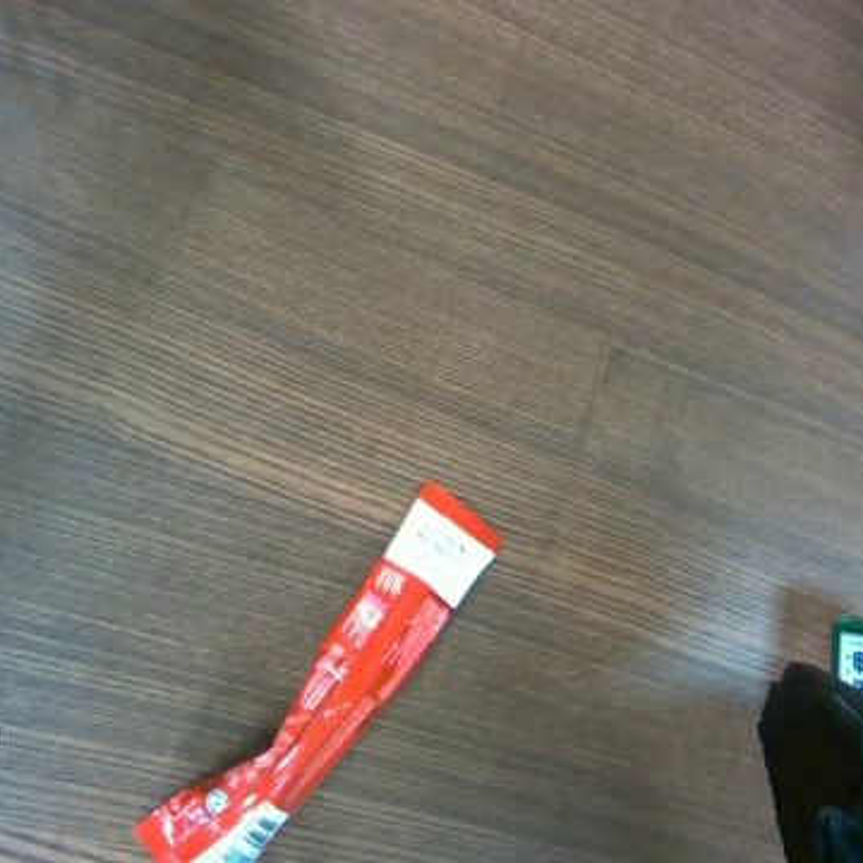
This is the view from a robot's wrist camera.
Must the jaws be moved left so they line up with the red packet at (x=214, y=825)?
Yes.
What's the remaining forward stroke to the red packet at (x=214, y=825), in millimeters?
91 mm.
